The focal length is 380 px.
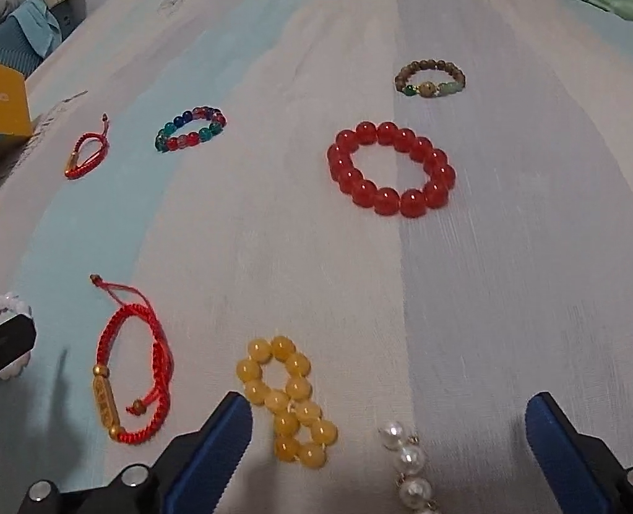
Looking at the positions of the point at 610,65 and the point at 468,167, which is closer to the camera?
the point at 468,167

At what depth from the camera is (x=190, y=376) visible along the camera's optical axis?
16.2 centimetres

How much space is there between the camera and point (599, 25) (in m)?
0.375

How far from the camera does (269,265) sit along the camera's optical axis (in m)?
0.189

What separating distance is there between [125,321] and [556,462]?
0.671 ft

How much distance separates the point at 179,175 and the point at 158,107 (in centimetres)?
14.9

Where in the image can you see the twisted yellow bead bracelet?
[290, 401]

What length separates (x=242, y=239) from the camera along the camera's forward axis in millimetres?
203

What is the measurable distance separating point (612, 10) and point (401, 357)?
0.753 m

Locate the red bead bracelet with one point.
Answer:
[392,169]

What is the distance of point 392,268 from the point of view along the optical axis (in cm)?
17.3

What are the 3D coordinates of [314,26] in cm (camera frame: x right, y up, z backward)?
(-1.7, 28.8, -41.7)

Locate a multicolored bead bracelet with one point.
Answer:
(191, 129)

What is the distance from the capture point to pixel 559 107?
0.758 ft

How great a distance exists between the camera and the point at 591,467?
60 mm

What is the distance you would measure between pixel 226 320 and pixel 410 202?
10.7 cm

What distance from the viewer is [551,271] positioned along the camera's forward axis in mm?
154

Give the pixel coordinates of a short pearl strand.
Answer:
(414,488)

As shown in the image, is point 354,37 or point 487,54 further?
point 354,37

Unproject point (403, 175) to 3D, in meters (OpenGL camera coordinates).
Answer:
(0.048, 0.047, -0.209)

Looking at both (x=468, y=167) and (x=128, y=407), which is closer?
(x=128, y=407)

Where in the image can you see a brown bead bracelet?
[430,79]

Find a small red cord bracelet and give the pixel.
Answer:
(87,154)
